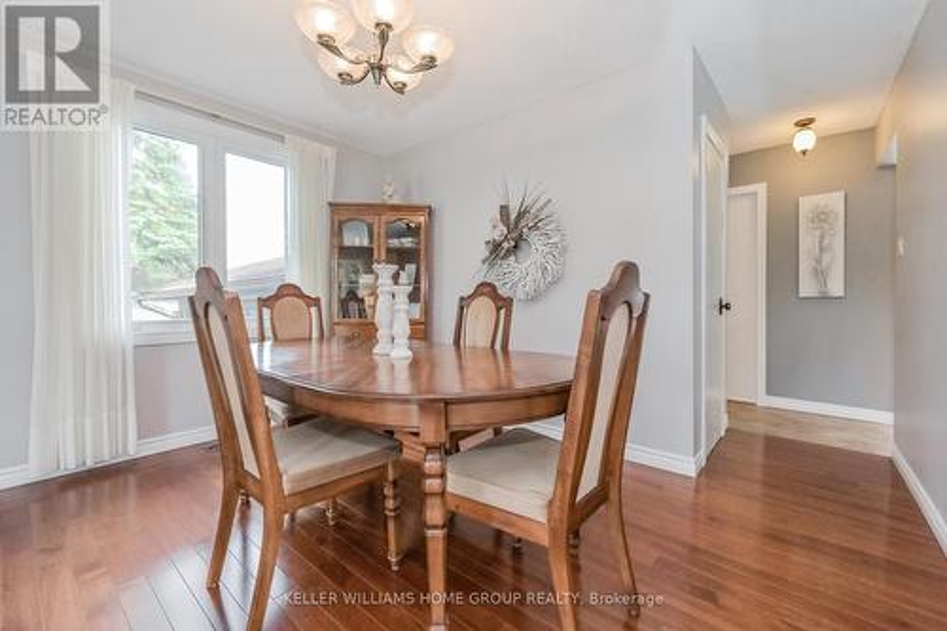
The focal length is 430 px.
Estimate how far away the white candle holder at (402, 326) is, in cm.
186.2
